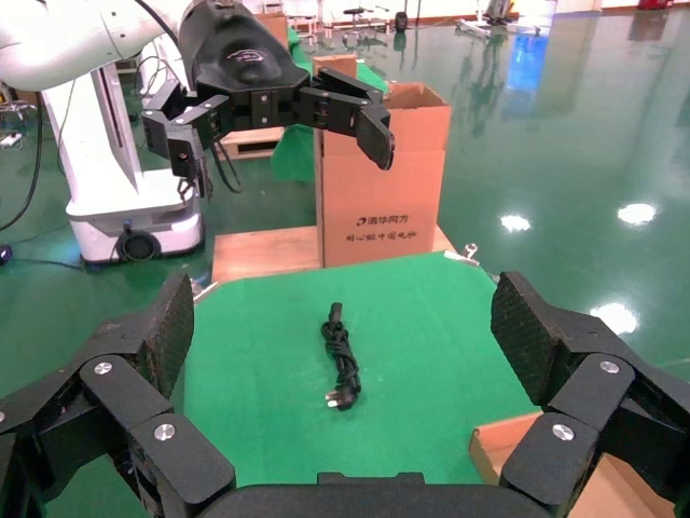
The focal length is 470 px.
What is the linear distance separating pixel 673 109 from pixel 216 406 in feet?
12.733

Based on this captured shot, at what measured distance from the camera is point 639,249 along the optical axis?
199.7 cm

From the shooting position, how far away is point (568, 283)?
182.5 cm

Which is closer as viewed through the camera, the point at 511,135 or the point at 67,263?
the point at 67,263

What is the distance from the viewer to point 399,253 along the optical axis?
1.625 meters

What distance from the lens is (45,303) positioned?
6.183 ft

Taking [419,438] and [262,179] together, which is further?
[262,179]

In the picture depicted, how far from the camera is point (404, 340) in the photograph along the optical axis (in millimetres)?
795

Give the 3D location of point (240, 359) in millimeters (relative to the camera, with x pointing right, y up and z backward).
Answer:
(-170, -164, -753)

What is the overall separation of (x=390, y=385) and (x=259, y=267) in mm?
1392

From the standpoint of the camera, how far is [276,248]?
214.5cm

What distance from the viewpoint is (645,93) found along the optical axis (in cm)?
371.2

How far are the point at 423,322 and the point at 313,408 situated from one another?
26.4cm

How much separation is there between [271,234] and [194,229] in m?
0.358

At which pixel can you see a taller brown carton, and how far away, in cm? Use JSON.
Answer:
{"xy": [384, 183], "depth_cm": 146.5}

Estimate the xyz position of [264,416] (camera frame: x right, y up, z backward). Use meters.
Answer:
(-0.116, -0.225, -0.666)

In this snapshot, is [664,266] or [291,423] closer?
[291,423]

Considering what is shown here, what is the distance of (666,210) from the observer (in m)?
2.255

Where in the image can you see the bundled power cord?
[339,357]
